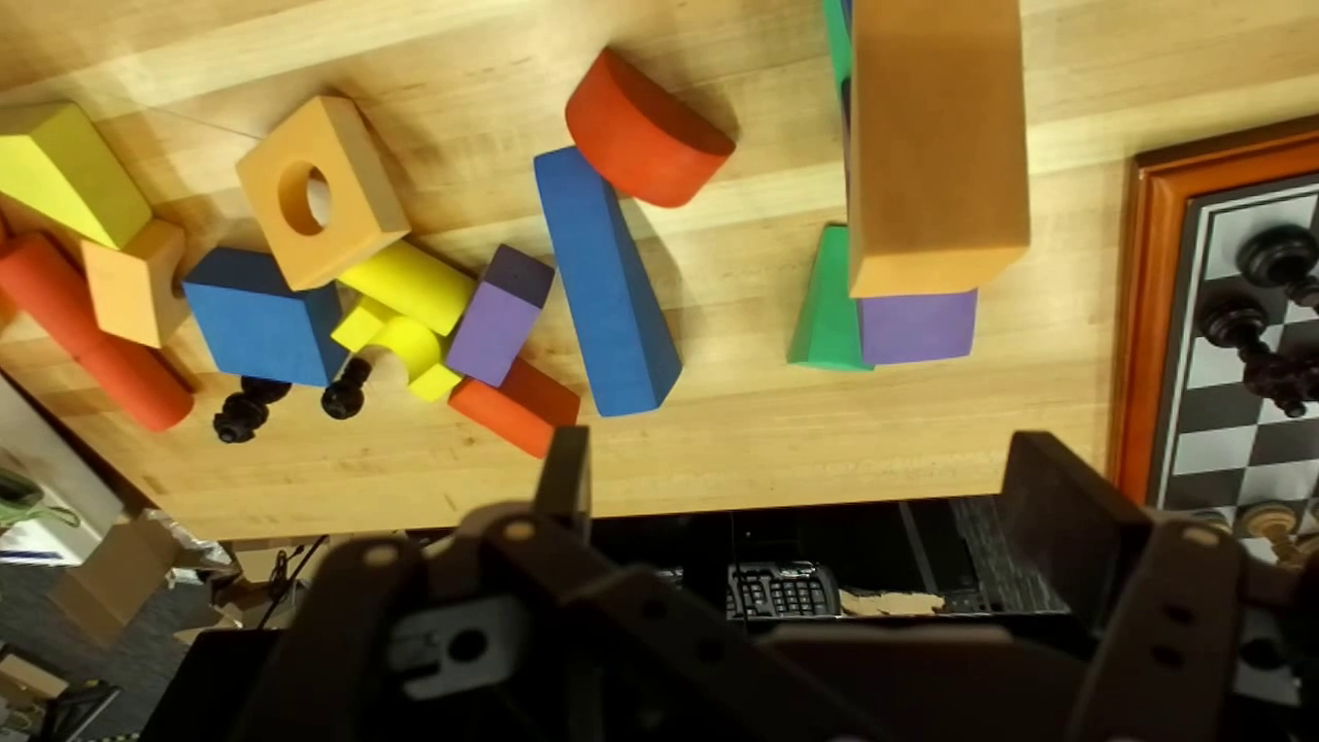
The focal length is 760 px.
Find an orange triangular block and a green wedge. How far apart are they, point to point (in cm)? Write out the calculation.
Orange triangular block: at (937, 155), depth ≈ 17.8 cm
Green wedge: at (831, 308), depth ≈ 40.1 cm
Offset in the image plane ≈ 3.1 cm
Depth offset = 40.1 - 17.8 = 22.3 cm
Straight-line distance = √(offset in the image plane² + depth offset²) = √(3.1² + 22.3²) = 22.5 cm
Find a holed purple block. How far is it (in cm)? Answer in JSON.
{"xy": [918, 328], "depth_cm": 25.6}
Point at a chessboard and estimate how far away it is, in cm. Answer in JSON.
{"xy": [1147, 340], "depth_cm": 41.7}
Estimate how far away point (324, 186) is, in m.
0.42
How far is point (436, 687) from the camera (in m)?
0.11
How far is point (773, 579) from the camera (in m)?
1.11
